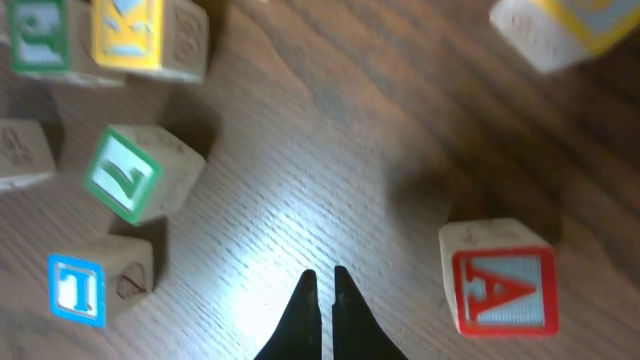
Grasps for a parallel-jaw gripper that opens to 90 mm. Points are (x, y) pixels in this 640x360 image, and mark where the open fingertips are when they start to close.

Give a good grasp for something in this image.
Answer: [[66, 238], [172, 300]]

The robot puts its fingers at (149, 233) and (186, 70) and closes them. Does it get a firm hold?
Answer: No

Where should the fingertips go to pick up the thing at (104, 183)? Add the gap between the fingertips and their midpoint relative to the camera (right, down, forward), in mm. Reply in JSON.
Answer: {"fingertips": [[101, 117], [237, 197]], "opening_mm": 79, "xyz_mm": [-68, -10, 148]}

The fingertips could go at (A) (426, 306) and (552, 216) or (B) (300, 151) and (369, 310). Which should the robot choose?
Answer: A

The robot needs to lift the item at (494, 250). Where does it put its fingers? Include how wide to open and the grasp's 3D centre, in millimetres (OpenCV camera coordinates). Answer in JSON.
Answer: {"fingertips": [[412, 268], [564, 259]], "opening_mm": 52, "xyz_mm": [63, 32, 120]}

